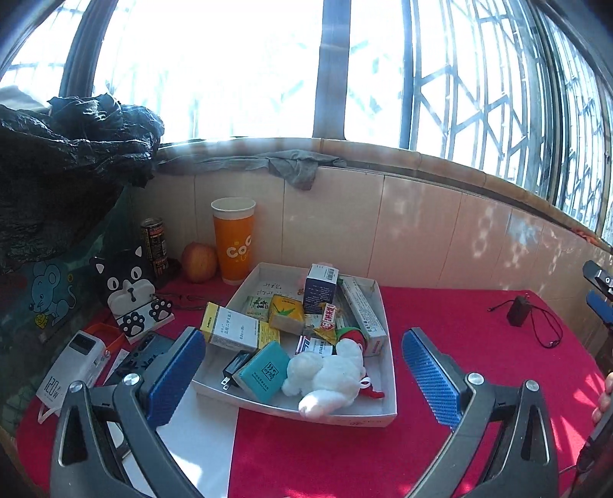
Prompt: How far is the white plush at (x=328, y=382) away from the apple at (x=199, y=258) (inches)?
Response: Approx. 13.7 in.

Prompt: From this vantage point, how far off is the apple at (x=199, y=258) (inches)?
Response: Approx. 17.5 in.

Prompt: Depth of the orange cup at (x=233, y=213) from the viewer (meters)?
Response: Approx. 0.394 m.

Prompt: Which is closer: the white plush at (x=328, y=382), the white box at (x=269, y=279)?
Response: The white plush.

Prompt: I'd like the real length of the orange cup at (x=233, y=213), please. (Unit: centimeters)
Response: Approx. 18.2 cm.

